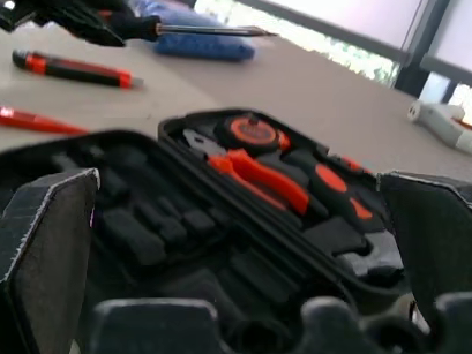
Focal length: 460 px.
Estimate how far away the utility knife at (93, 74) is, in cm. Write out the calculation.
True size ≈ 15.4 cm
Edge pixels: (12, 57), (142, 85)
Apparent size = √((142 - 12)² + (85 - 57)²) = 133 px
Depth = focal length · true size / apparent size = 460 · 15.4 / 133 = 53.3 cm
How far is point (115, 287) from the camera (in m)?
0.263
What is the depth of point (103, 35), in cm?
38.8
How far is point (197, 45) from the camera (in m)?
0.681
